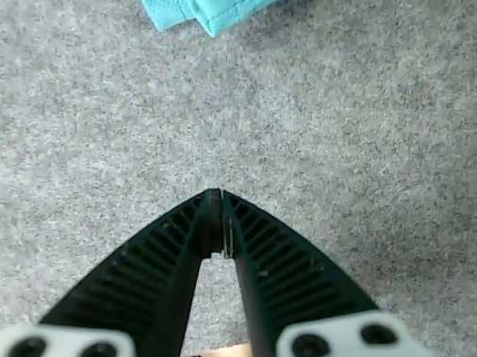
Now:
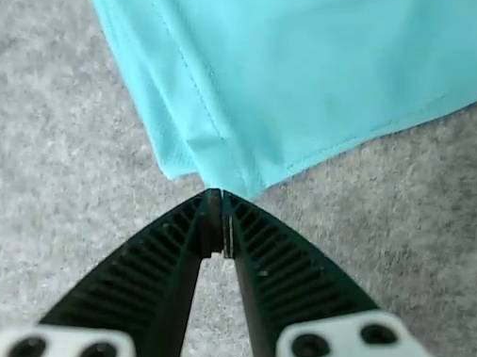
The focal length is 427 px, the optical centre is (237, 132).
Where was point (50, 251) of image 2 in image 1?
[75, 129]
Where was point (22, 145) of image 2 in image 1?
[34, 20]
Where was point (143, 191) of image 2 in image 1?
[152, 52]
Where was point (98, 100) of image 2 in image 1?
out of view
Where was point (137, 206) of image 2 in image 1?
[148, 68]
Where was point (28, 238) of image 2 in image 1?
[53, 117]
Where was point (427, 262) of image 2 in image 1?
[441, 91]
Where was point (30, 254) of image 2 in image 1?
[57, 134]
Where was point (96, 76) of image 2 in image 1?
out of view
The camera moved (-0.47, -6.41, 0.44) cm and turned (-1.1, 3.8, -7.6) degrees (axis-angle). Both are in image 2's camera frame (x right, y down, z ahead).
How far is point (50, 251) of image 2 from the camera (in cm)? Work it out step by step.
Match in image 1: (75, 129)
Lens distortion: small
Corrected for the turn = (75, 129) rotated by (1.1, -3.8, 7.6) degrees = (44, 97)
Parallax in y = 97 − 251 = -154 px
Pixels from centre = 97 − 132 = -35 px
Depth = (focal length × move down − pixels from centre × move ahead) / parallax = (427 × (-6.41) − (-35) × 0.44) / (-154) = (-2737.07 − (-15.4)) / (-154) = -2721.67 / (-154) = 17.7 cm
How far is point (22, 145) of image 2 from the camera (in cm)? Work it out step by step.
Match in image 1: (34, 20)
Lens distortion: small
Corrected for the turn = (34, 20) rotated by (1.1, -3.8, 7.6) degrees = (15, -22)
Parallax in y = -22 − 145 = -167 px
Pixels from centre = -22 − 132 = -154 px
Depth = (focal length × move down − pixels from centre × move ahead) / parallax = (427 × (-6.41) − (-154) × 0.44) / (-167) = (-2737.07 − (-67.76)) / (-167) = -2669.31 / (-167) = 16.0 cm
